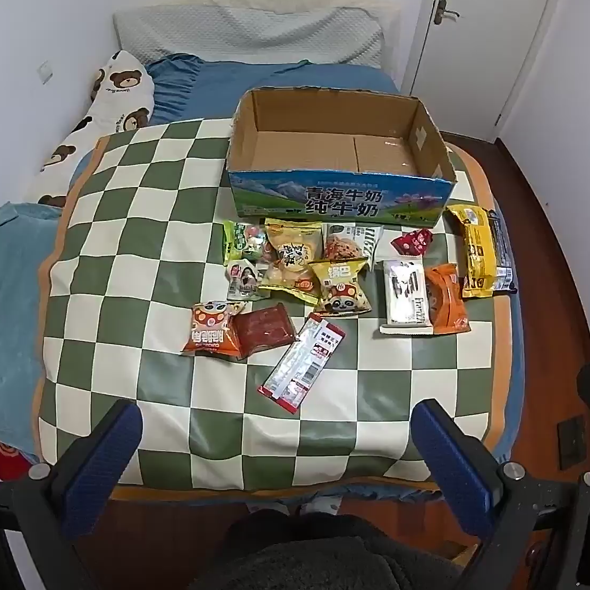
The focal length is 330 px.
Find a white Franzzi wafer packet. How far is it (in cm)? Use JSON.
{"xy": [404, 296], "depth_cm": 43.4}
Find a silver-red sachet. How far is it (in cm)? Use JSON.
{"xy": [304, 362], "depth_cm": 42.5}
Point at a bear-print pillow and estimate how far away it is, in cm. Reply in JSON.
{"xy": [114, 100], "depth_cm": 112.0}
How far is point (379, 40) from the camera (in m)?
1.262
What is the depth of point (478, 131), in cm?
180.4
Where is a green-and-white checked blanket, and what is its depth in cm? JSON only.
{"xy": [146, 275], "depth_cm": 46.6}
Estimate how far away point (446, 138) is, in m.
1.844
